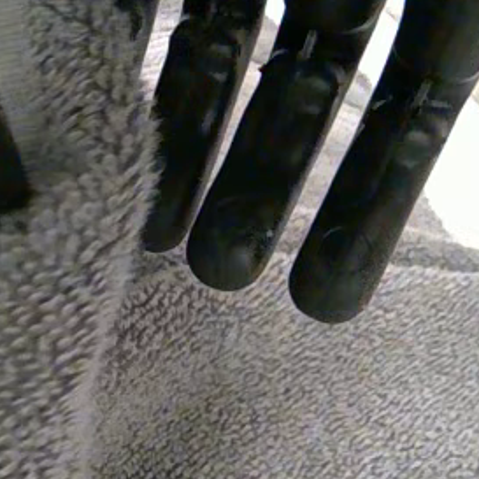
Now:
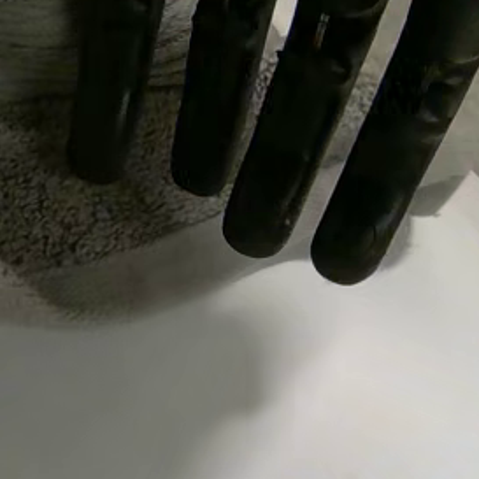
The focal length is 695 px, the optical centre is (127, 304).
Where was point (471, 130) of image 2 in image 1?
out of view
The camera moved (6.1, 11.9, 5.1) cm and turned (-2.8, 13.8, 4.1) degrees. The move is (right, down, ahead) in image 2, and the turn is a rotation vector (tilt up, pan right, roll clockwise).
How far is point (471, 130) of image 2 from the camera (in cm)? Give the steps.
In image 1: out of view, so can't triangulate
Estimated depth ≈ 55.6 cm
